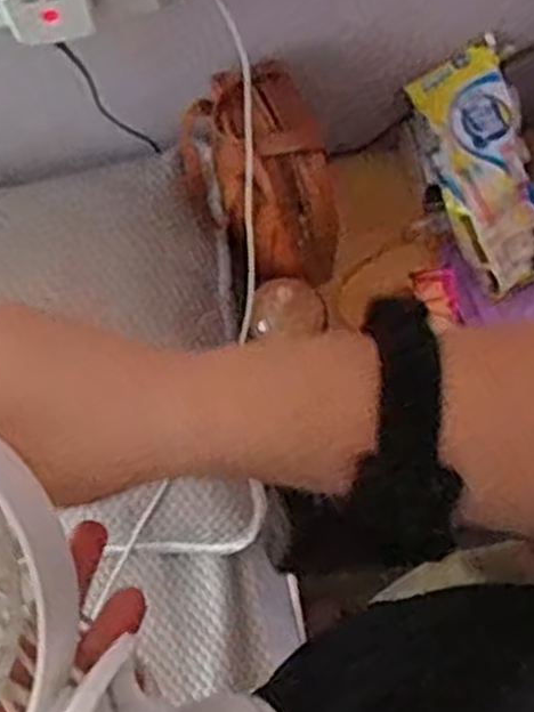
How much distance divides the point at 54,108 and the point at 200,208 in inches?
6.33

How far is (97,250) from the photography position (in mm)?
866

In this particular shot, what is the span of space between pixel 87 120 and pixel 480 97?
37.8 centimetres

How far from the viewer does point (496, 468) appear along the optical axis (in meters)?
0.325

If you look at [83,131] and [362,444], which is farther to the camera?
[83,131]

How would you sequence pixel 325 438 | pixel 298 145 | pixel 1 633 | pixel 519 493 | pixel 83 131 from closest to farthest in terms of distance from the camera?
pixel 1 633 < pixel 325 438 < pixel 519 493 < pixel 298 145 < pixel 83 131

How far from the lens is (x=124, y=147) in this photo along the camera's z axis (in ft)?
3.015

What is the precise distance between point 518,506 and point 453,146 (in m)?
0.649

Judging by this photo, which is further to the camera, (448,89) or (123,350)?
(448,89)

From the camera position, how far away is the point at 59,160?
91.0 centimetres

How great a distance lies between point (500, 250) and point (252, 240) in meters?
0.256

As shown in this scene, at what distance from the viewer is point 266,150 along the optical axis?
32.04 inches

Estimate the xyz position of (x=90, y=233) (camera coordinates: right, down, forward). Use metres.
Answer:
(-0.164, -0.113, 0.877)

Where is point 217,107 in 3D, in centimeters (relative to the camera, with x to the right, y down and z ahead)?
(-4.3, -21.8, 84.1)

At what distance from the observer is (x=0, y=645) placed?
0.258 metres

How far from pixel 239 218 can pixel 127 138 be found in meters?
0.163

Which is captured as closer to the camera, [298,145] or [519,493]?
[519,493]

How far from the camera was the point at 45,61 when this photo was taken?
86.9 centimetres

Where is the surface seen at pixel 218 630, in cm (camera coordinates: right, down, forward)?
(-4.7, 26.3, 85.5)

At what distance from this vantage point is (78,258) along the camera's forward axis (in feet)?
2.838

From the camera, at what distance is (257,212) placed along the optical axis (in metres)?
0.836

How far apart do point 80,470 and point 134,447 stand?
1.8 centimetres

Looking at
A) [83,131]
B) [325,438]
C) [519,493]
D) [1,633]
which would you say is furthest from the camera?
[83,131]
